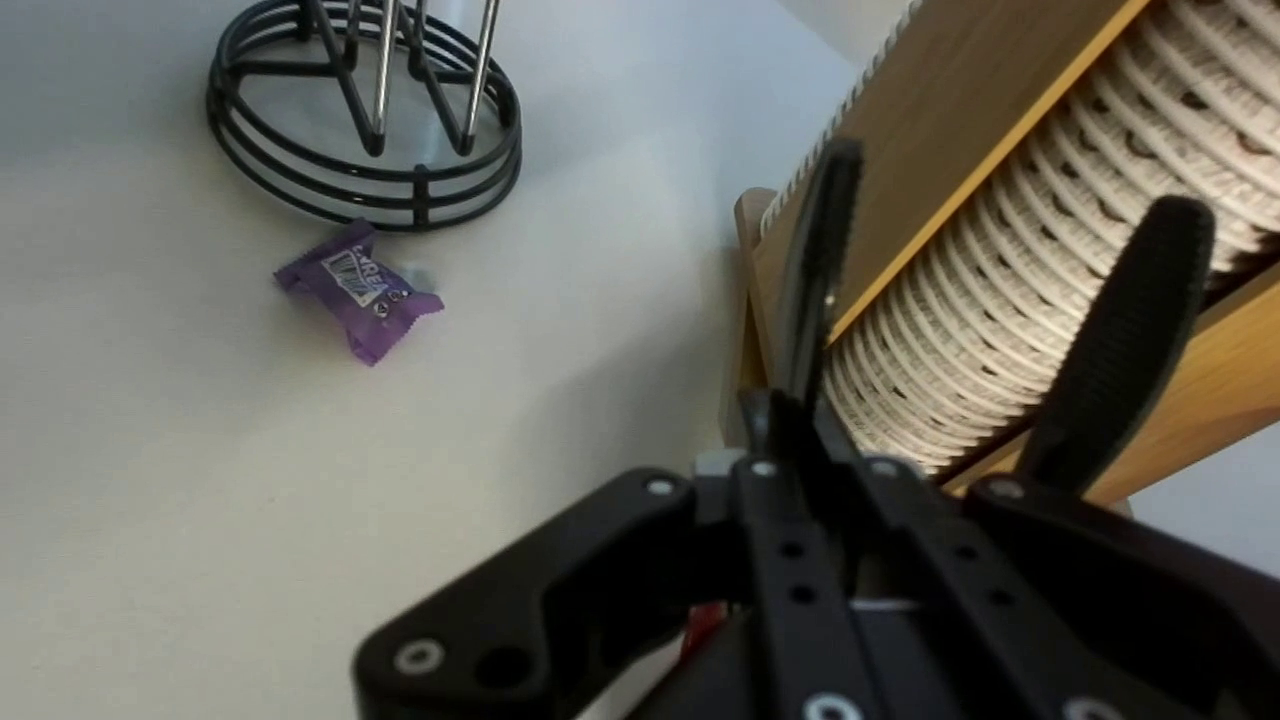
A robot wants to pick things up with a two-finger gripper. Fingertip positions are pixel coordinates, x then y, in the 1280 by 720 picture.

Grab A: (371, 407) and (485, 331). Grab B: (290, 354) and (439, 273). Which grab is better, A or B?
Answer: B

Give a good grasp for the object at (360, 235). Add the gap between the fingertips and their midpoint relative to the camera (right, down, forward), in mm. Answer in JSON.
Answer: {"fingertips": [[298, 324], [409, 271]], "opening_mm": 61, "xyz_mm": [-136, -31, 346]}

